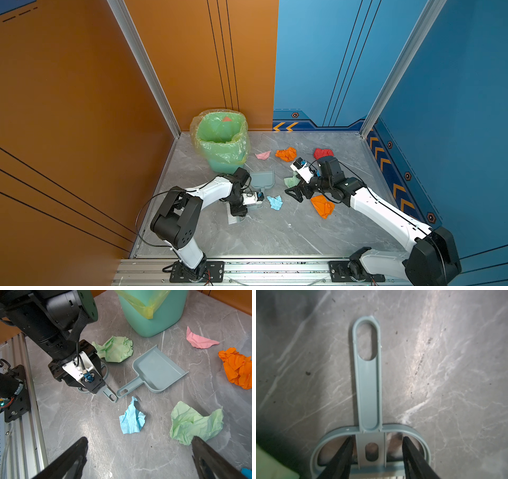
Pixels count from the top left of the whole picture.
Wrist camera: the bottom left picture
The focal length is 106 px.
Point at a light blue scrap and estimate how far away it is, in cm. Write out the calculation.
Location: (131, 419)
Edge pixels: (124, 412), (144, 424)
Span in the image = √((144 − 124)² + (424 − 412)²) = 23 px
True span ≈ 5.6 cm
Depth = focal length × true span ÷ span in the image = 106 × 5.6 ÷ 23 = 25.8 cm
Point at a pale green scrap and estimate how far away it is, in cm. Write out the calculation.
Location: (196, 422)
Edge pixels: (171, 421), (222, 428)
Span in the image = √((222 − 171)² + (428 − 421)²) = 51 px
True span ≈ 10.1 cm
Depth = focal length × true span ÷ span in the image = 106 × 10.1 ÷ 51 = 21.0 cm
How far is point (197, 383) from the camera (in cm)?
28.1
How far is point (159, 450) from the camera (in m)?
0.233
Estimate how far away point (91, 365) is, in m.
0.212
